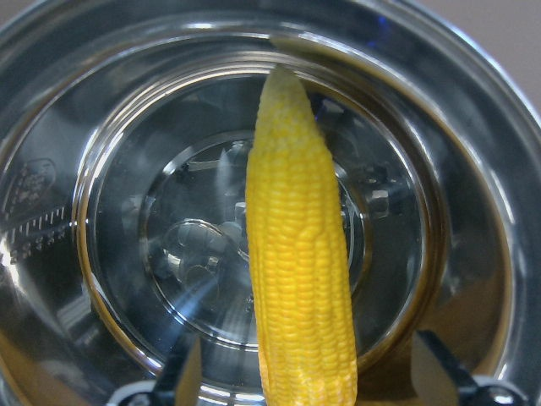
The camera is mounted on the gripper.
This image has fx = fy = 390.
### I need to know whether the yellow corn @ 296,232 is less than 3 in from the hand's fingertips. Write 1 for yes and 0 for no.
1

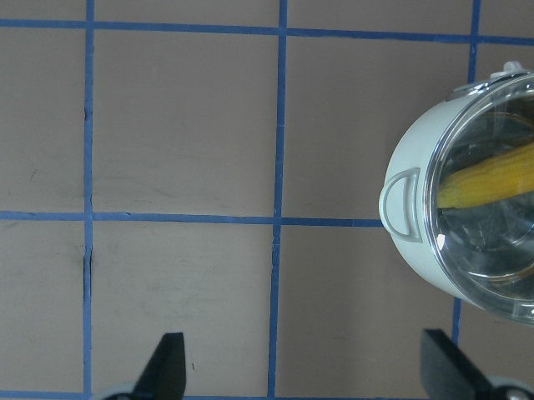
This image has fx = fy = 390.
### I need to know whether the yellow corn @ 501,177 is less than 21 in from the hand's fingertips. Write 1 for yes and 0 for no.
1

